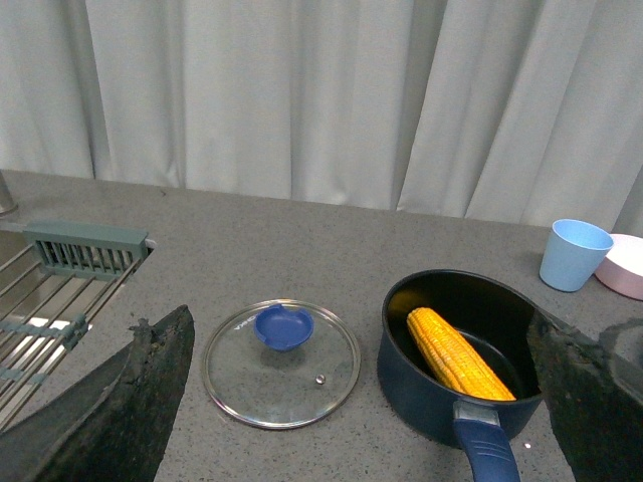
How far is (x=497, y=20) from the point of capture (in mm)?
562

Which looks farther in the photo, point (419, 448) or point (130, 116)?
point (130, 116)

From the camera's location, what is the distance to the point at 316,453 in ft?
1.14

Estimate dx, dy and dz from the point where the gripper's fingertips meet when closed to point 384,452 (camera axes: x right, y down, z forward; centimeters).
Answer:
(4.6, 16.3, 25.2)

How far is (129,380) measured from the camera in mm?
71

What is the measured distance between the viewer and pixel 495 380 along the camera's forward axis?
0.35m

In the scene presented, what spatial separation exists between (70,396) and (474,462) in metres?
0.28

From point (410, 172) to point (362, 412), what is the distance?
425 mm

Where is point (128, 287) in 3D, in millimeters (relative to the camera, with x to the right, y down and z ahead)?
(-252, 52, 522)

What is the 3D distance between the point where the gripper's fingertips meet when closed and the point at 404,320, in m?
0.36

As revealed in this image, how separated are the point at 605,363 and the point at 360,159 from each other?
63.2cm

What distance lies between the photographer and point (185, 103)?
2.204 feet

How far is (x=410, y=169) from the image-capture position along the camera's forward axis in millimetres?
676

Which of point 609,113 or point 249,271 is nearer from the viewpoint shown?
point 249,271

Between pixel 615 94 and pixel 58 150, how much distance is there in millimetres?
943

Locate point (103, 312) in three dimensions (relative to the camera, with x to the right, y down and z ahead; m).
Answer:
(-0.262, 0.079, 0.481)

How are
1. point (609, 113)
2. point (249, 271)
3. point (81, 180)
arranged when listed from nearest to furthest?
1. point (249, 271)
2. point (609, 113)
3. point (81, 180)

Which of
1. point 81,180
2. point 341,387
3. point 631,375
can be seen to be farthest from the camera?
point 81,180

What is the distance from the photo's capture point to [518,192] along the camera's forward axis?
684 mm

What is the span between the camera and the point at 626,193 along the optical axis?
0.68 meters

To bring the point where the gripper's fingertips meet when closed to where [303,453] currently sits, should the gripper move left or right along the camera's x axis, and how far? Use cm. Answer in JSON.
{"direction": "left", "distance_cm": 2.5}

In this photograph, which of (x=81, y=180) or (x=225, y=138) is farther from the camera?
(x=81, y=180)

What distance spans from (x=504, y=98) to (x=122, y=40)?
59.8cm

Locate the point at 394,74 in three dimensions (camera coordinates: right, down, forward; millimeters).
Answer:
(110, -259, 599)

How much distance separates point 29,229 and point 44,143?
210 mm

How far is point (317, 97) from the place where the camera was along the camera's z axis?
0.65 metres

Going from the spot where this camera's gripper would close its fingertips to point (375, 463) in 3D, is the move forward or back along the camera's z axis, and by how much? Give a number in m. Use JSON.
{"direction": "forward", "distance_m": 0.242}
